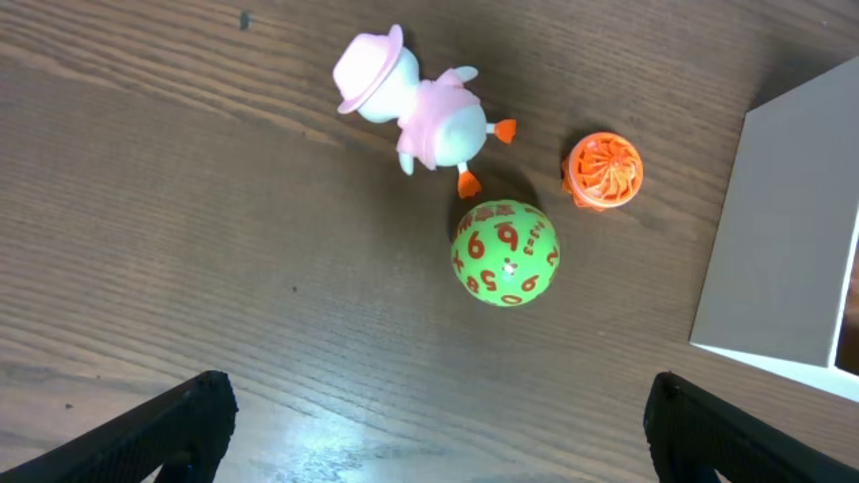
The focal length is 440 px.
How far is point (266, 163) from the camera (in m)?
0.305
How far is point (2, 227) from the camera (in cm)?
28.6
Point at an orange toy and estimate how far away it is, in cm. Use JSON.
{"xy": [604, 169], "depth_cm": 29.4}
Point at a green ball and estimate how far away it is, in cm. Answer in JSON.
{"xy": [505, 252], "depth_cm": 24.3}
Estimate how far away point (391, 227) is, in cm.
30.6
